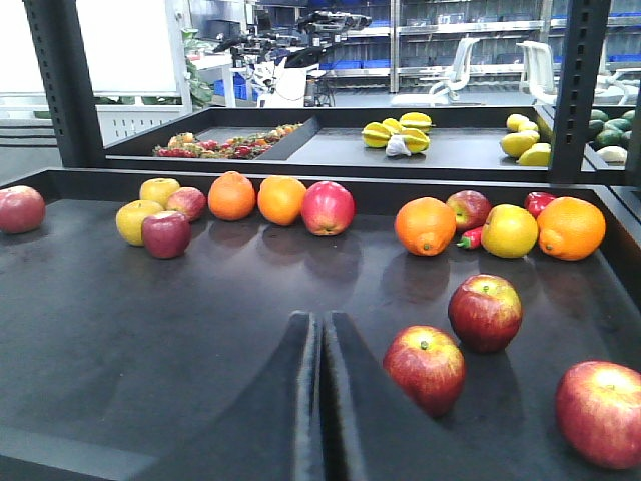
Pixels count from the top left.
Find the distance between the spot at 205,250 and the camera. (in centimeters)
87.8 cm
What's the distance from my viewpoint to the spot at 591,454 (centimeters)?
40.0 cm
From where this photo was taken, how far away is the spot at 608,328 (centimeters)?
59.9 cm
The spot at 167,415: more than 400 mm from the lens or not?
yep
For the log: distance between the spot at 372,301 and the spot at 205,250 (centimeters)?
33.9 cm
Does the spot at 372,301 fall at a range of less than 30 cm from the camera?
nope
